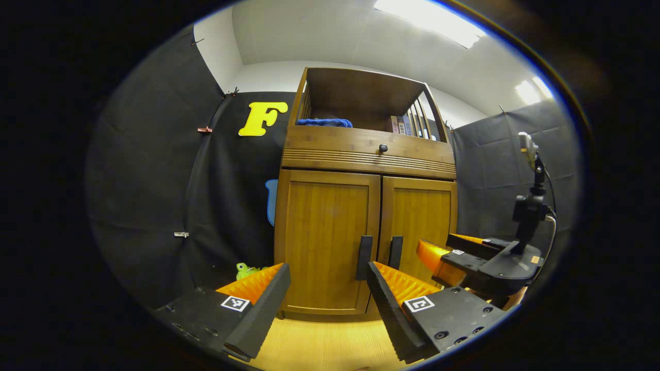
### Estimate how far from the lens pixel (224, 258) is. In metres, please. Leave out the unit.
0.765

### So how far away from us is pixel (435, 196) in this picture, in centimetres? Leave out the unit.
45.8

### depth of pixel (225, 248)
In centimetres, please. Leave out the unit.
78.4

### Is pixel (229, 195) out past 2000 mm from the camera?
no

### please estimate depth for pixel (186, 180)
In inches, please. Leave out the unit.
25.8

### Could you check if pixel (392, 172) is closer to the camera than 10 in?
no

